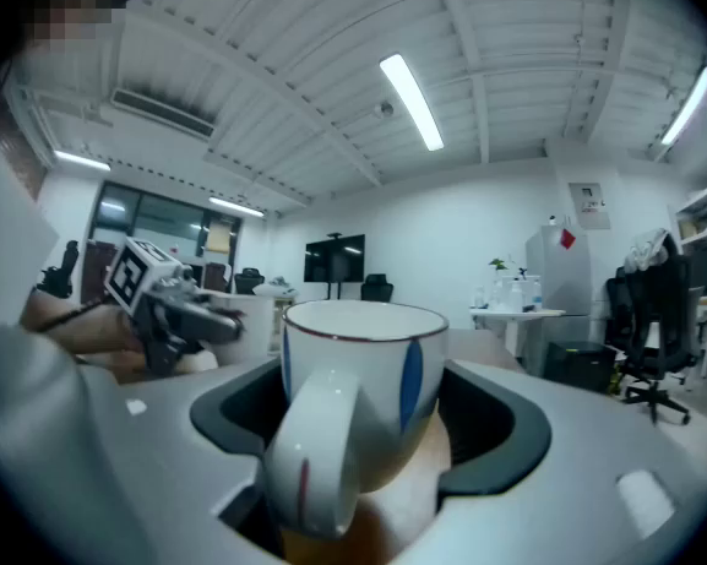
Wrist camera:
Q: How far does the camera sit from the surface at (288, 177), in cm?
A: Approximately 315.0 centimeters.
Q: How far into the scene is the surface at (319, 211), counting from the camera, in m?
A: It's about 3.779 meters away.
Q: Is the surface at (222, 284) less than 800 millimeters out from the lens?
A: no
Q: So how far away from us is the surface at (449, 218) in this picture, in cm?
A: The camera is 230.1 centimeters from the surface at (449, 218).
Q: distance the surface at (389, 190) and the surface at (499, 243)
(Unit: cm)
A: 192.8 centimeters or so.
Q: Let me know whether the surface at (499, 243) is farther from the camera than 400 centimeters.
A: no
